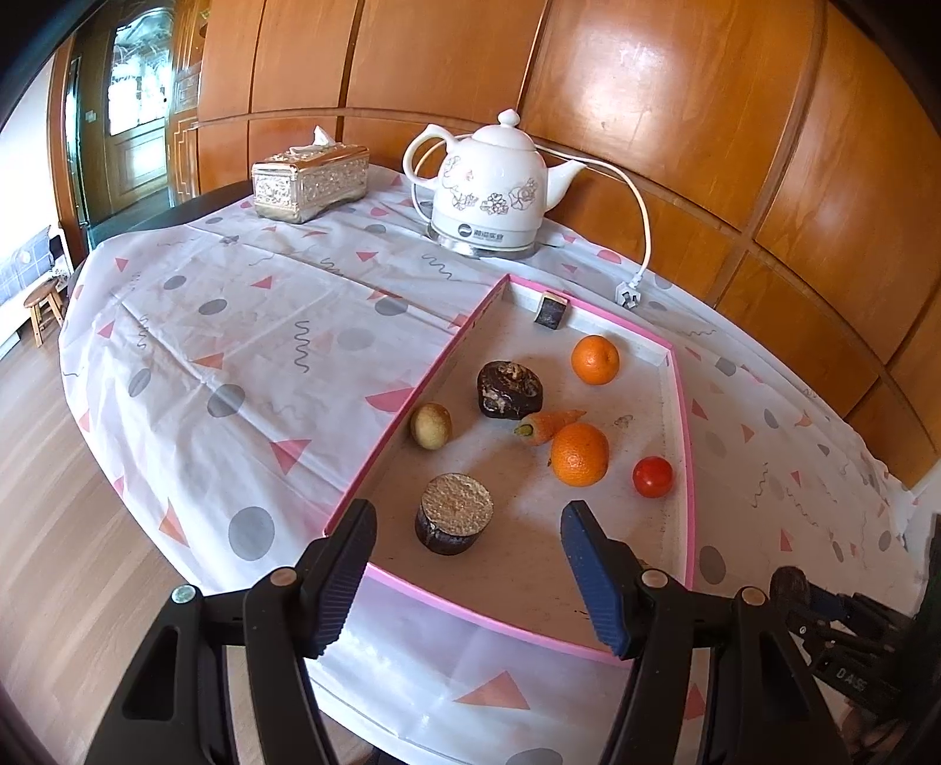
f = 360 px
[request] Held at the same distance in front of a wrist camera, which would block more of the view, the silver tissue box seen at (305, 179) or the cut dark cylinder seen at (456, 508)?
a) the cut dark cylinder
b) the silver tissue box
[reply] b)
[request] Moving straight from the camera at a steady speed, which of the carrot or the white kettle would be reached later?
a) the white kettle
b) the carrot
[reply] a)
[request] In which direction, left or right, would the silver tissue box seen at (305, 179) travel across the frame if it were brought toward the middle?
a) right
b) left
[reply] a)
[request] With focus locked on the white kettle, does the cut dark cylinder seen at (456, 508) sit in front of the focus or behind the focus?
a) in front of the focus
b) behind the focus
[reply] a)
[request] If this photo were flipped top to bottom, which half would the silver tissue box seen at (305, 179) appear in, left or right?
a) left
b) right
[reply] a)
